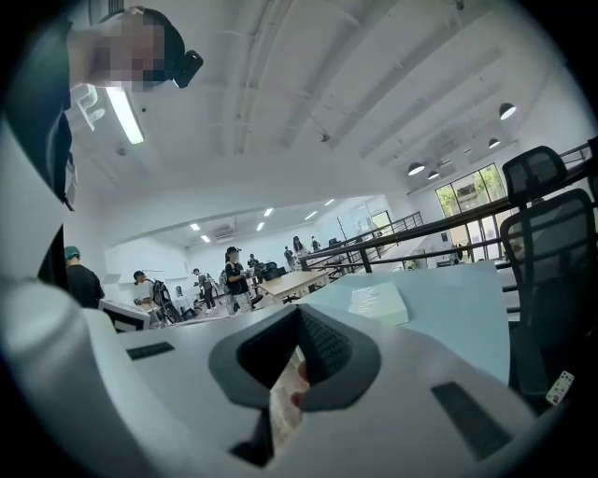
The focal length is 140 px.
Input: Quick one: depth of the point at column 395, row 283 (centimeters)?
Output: 78 cm
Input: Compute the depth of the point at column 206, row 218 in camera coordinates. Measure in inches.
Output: 85 in
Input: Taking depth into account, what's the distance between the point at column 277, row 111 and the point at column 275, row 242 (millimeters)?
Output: 4846 mm
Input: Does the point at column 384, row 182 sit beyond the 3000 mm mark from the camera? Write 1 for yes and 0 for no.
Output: 1
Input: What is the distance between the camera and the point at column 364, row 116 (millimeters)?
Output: 2595 mm
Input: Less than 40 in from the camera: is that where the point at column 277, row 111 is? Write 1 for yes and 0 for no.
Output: 0
